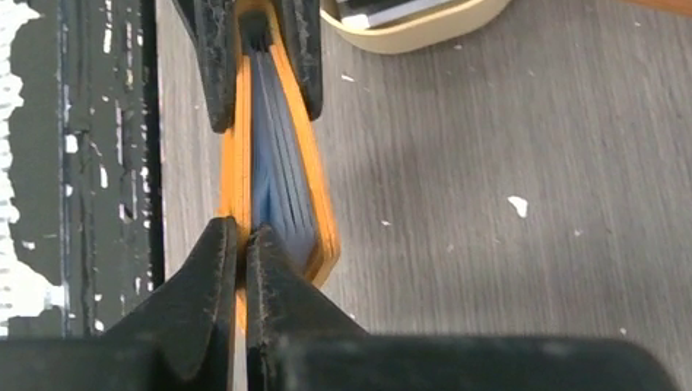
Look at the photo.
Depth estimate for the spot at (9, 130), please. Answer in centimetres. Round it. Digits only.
39
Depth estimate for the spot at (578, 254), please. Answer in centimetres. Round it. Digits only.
30
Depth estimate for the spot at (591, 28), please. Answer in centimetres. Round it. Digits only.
31
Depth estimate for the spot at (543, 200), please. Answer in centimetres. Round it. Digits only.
31
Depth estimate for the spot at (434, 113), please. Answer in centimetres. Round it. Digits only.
32
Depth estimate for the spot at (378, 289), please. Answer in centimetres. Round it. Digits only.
32
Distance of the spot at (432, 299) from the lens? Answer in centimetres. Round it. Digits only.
32
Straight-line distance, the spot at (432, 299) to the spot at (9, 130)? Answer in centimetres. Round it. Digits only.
29
